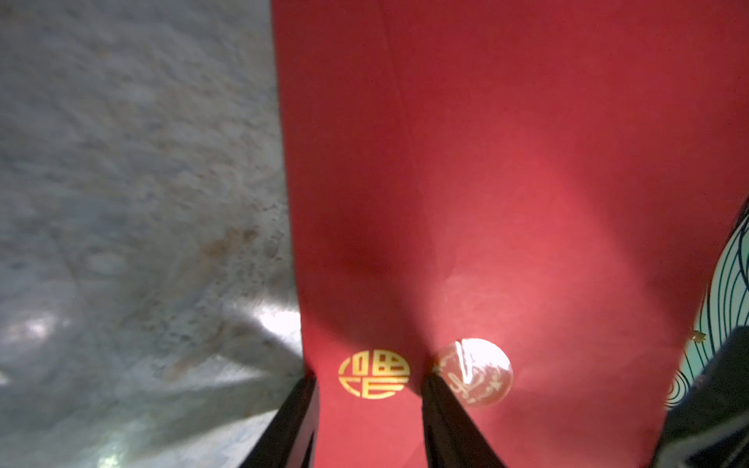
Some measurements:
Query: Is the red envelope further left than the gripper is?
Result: no
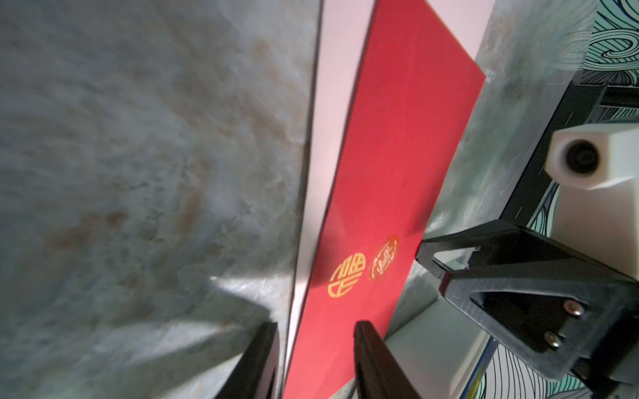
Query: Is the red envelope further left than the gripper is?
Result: no
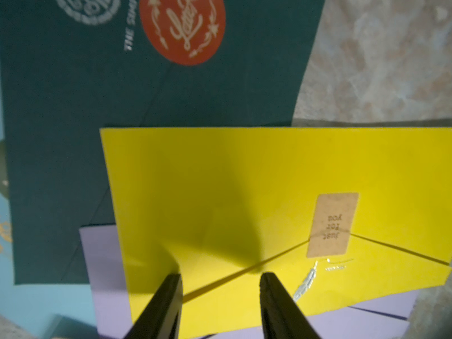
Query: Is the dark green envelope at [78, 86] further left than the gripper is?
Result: yes
